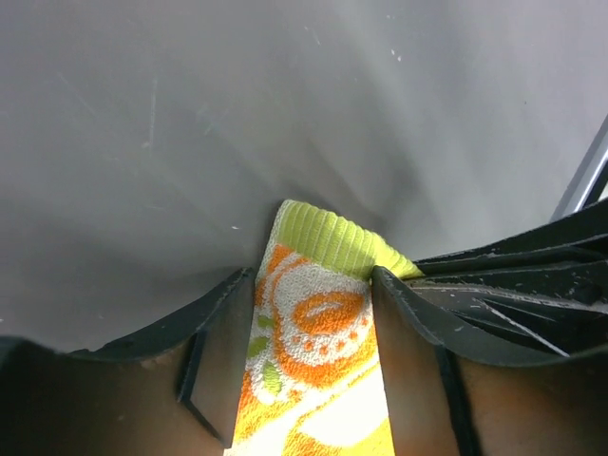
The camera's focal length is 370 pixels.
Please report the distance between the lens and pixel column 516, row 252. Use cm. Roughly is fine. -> about 16 centimeters
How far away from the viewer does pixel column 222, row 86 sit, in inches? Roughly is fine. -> about 5 inches
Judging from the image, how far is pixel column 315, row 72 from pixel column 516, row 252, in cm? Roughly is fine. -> about 11 centimeters
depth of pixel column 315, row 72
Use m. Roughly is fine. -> about 0.15 meters
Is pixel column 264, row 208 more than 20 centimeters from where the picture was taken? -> no
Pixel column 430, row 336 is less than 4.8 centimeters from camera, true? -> no
